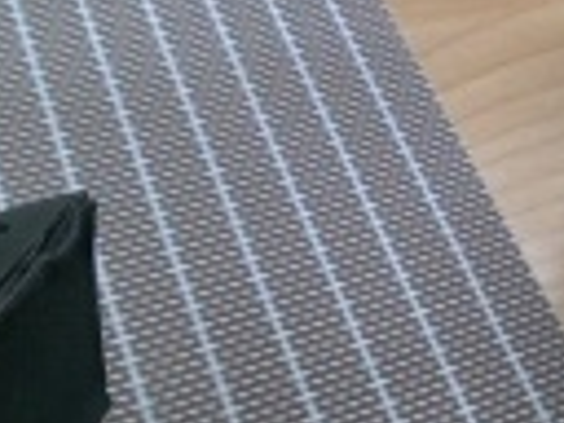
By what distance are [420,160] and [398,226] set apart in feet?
0.055

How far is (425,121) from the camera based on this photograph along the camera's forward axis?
197 mm

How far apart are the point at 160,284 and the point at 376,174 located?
4.8 cm

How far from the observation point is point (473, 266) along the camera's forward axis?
0.180m

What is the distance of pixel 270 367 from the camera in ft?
0.542

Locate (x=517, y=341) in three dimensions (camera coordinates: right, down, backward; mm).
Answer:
(44, 24, -173)

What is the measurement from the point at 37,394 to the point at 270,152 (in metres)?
0.108

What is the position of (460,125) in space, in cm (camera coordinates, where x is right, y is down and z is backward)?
(3.8, -1.8, -19.8)

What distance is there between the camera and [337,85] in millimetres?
199

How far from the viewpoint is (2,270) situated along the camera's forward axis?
84 mm

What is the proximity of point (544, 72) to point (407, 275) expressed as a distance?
0.211 feet

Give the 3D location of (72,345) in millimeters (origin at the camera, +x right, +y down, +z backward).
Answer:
(-19, 13, -94)

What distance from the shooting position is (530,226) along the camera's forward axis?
0.616 feet

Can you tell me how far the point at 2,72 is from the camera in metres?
0.190

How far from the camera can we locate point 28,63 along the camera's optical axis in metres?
0.192

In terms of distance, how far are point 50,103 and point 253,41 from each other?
0.043 meters

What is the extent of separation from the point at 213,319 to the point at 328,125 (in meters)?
0.049

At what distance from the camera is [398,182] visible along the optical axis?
0.188m
